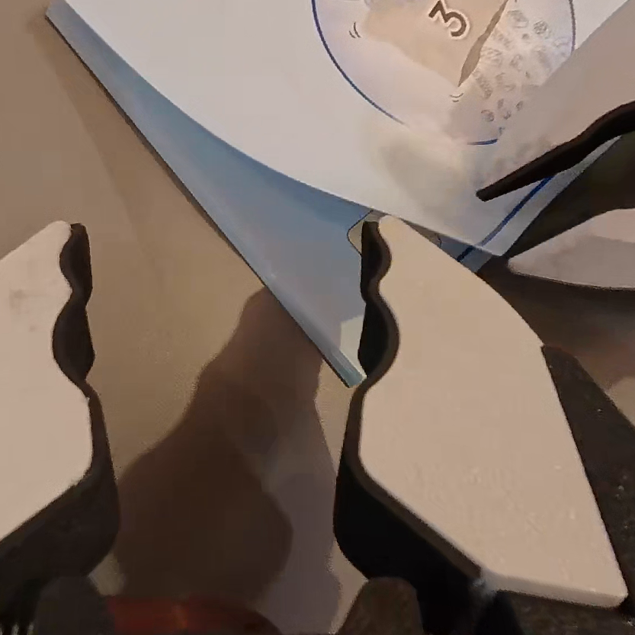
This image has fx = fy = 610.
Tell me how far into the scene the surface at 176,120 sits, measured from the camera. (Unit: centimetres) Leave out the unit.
15.5

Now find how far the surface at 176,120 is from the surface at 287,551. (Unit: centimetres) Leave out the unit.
11.2

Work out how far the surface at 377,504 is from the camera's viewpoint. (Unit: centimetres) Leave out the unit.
7.3

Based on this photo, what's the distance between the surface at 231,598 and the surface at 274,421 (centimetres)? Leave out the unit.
4.1

